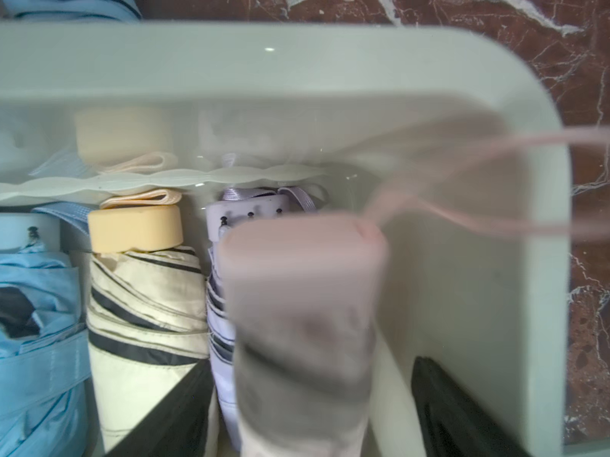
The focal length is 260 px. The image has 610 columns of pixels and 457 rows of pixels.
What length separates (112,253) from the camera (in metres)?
0.149

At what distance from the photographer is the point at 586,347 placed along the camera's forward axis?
241mm

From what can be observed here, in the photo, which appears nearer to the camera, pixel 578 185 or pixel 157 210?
pixel 157 210

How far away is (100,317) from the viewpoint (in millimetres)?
147

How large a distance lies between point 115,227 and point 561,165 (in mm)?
188

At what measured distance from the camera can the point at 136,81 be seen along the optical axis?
0.046 meters

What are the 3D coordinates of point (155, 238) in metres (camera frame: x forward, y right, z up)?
(0.149, -0.084, -0.005)

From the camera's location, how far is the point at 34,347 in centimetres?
14.5

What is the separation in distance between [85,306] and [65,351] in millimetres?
24

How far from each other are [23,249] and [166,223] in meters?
0.071

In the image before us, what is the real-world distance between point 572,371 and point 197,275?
352mm

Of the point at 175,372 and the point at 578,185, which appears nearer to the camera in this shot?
the point at 175,372

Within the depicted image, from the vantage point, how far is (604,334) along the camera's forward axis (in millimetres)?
242

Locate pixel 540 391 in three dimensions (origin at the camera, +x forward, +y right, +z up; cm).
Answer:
(5.9, 5.5, -3.6)

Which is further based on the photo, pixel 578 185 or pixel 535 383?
pixel 578 185

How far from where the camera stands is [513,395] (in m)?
0.062

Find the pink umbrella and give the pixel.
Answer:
(302, 309)

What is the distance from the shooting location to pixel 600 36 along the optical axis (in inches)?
8.19
